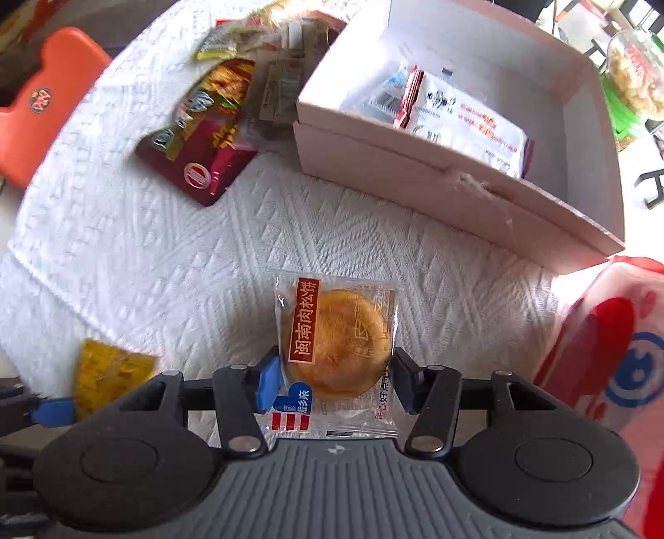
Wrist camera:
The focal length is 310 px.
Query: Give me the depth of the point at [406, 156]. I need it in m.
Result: Estimated at 0.140m.
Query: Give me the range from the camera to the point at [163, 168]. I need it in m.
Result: It's about 0.191m away.
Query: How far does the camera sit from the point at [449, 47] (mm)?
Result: Roughly 218mm.
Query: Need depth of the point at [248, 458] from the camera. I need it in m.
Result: Its depth is about 0.053m.
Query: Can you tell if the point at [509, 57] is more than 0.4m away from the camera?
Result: no
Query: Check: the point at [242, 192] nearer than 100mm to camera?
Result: no
